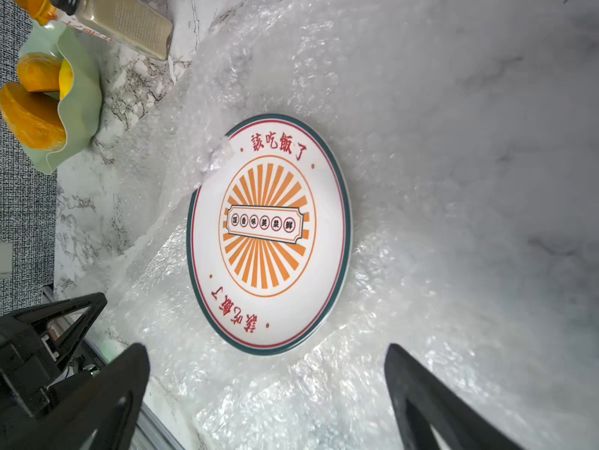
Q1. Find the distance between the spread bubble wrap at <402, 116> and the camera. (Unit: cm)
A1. approx. 17.8 centimetres

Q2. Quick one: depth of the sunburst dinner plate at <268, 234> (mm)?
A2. approx. 221 millimetres

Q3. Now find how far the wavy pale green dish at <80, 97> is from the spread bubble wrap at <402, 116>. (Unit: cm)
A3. approx. 41.2 centimetres

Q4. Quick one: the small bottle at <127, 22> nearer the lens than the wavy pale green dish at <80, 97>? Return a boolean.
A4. true

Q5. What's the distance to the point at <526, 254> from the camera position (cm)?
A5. approx. 15.4 centimetres

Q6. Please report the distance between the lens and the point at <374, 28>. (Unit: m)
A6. approx. 0.183 metres

